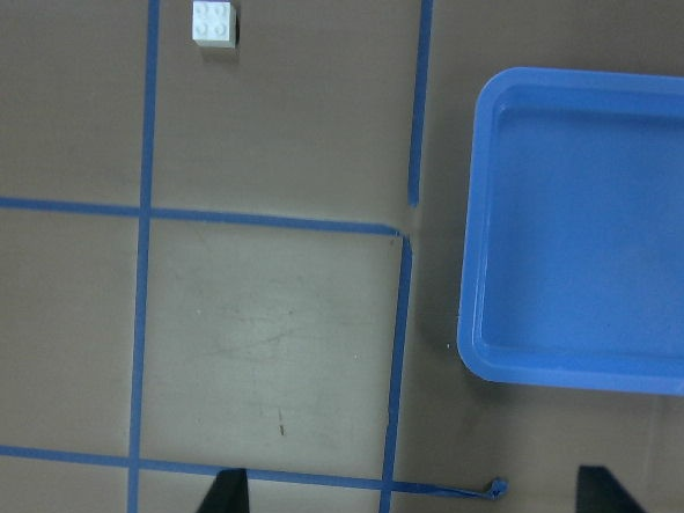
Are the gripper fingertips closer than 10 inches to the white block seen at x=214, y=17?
no
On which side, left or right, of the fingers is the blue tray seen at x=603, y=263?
right
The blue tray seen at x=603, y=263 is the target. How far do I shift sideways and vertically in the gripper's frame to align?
right: 191 millimetres; up: 36 millimetres
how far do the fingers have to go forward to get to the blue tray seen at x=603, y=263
329 millimetres
